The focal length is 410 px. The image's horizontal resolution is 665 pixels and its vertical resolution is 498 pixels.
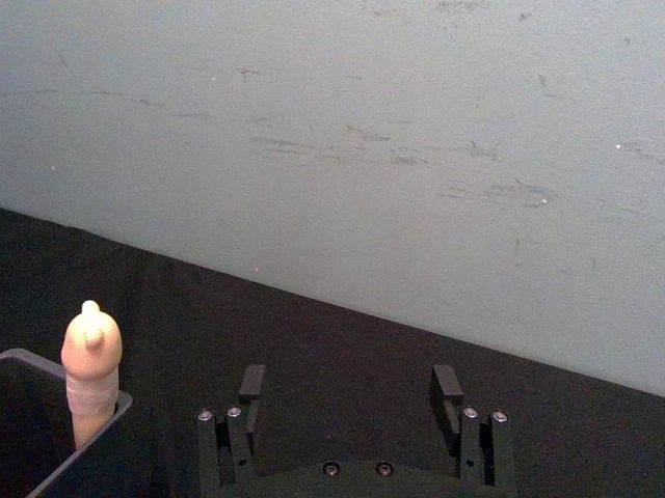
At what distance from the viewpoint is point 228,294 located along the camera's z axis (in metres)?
0.424

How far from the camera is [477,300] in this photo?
1.267ft

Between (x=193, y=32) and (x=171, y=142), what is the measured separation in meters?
0.112

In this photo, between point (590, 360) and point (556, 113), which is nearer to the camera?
point (556, 113)

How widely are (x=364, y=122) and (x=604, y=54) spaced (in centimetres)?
17.8

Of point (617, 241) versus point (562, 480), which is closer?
point (562, 480)

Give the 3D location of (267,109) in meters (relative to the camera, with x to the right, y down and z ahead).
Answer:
(-0.059, -0.131, 0.381)

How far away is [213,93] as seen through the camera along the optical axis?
1.289 feet

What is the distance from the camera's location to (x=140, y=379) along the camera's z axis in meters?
0.318

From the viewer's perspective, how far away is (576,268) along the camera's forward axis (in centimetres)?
34.4

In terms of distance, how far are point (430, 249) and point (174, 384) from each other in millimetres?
248

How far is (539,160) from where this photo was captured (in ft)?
1.050

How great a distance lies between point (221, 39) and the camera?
36.8cm

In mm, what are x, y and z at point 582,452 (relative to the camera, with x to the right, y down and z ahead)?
(184, 149, 296)

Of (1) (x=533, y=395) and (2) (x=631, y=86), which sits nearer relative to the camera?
(2) (x=631, y=86)

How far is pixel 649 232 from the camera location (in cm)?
31.4
